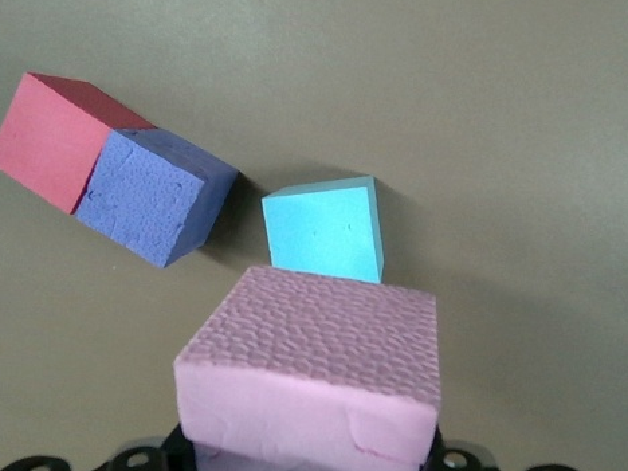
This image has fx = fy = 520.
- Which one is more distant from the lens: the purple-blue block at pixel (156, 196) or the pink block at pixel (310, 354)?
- The purple-blue block, by depth.
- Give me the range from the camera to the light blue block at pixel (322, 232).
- 288 millimetres or so.
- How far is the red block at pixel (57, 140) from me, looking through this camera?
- Approximately 306 millimetres.
